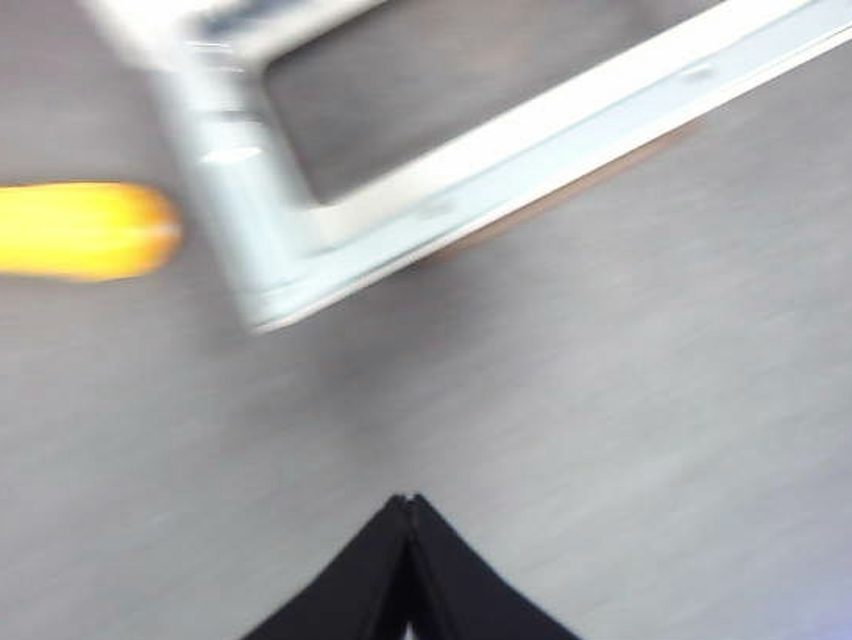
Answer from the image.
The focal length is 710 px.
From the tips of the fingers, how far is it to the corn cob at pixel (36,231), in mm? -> 286
